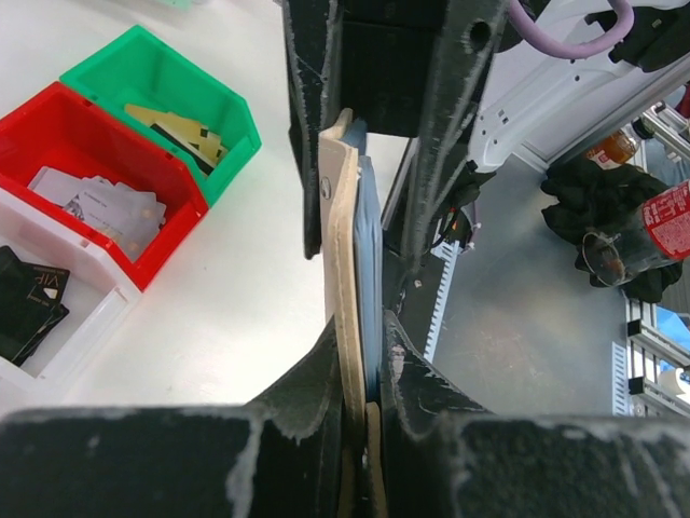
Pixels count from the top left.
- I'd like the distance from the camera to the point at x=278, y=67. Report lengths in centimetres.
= 70.9
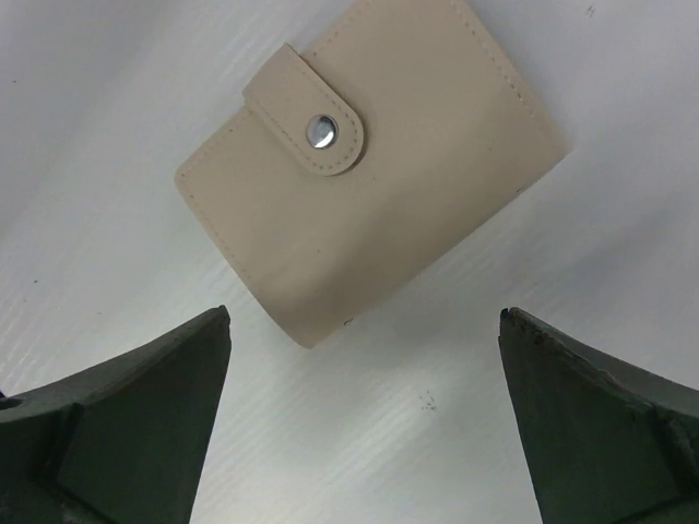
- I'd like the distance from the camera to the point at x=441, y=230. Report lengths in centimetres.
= 15.2
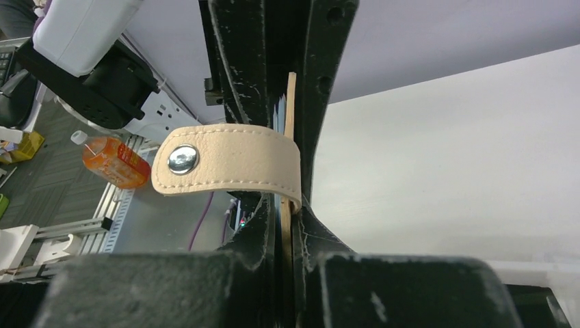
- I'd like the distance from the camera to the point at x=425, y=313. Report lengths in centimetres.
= 3.0
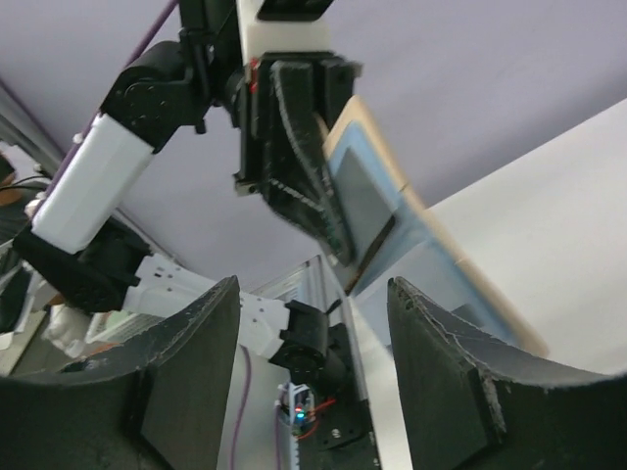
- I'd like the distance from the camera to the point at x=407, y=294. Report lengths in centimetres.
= 12.2
